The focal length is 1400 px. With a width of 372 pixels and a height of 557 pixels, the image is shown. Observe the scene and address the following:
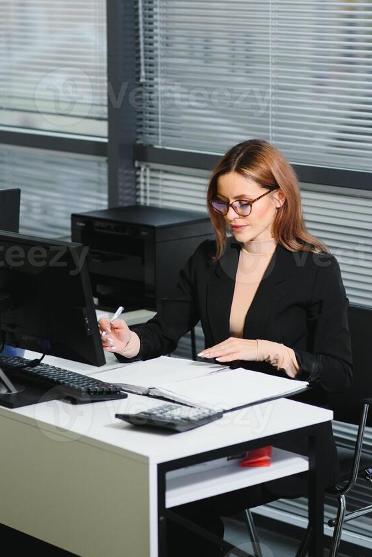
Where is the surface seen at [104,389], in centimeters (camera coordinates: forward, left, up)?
(337, 20, -27)

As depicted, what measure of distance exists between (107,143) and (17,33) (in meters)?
1.02

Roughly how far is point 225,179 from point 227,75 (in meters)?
1.58

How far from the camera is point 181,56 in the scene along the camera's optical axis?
5.64 metres

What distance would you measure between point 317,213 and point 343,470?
1.37 metres

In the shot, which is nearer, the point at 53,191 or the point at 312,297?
the point at 312,297

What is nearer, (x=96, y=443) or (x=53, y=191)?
(x=96, y=443)

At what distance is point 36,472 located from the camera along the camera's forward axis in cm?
322

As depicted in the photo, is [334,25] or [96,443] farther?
[334,25]

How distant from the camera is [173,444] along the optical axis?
288 cm

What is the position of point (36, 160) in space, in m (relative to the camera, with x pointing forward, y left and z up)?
(6.93, 0.74, 0.58)

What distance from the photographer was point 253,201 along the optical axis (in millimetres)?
3824

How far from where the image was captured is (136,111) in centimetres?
600

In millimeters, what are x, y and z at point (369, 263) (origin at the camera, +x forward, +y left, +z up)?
(4895, -639, 54)

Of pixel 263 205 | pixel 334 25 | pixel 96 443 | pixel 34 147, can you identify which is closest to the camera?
pixel 96 443

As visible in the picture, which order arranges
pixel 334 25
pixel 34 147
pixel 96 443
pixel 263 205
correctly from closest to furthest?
pixel 96 443 → pixel 263 205 → pixel 334 25 → pixel 34 147

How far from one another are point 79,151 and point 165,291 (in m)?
1.52

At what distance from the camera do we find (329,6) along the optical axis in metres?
4.82

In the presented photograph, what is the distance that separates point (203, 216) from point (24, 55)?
1.93m

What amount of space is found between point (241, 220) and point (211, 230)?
1453 millimetres

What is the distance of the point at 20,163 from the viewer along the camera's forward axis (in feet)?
23.2

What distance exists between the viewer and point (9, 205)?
14.5ft

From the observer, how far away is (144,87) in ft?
19.5
